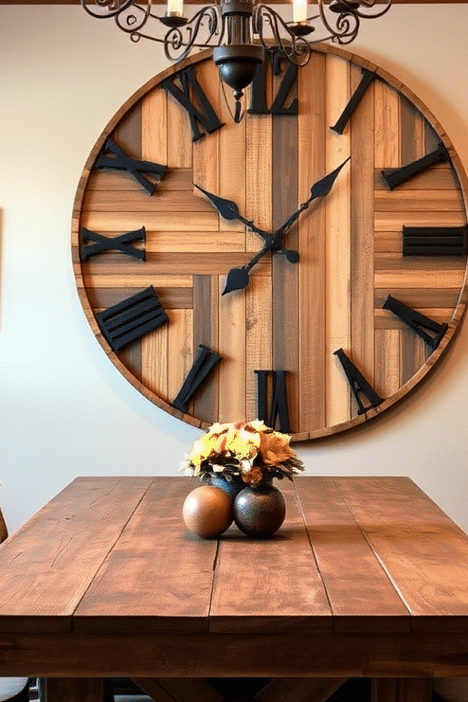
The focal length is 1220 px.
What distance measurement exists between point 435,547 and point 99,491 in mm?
1297

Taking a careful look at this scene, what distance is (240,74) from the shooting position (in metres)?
2.55

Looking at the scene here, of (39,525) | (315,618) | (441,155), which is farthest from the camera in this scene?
(441,155)

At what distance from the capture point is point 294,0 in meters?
2.97

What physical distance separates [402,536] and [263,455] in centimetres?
44

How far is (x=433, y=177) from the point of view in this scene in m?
4.94

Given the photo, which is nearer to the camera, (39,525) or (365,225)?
(39,525)

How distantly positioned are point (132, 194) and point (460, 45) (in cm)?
147

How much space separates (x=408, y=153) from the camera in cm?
494

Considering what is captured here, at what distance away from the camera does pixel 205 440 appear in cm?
286

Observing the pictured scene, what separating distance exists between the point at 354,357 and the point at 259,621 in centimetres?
286

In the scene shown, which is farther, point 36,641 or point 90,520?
point 90,520

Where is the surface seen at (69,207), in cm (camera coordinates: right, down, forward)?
(-67, -58, 499)

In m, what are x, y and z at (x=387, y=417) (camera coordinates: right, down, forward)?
(0.62, 0.27, 4.96)

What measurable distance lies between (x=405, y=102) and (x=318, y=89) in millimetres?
355

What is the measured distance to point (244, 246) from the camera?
495 cm

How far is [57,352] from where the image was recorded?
5.00m

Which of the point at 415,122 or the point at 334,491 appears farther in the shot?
the point at 415,122

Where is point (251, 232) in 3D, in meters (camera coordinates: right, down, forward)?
(0.07, -0.48, 4.94)

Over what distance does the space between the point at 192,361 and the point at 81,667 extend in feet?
9.27

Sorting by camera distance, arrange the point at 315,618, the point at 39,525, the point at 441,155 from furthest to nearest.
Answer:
1. the point at 441,155
2. the point at 39,525
3. the point at 315,618

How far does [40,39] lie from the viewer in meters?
5.01

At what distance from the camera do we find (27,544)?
284 cm
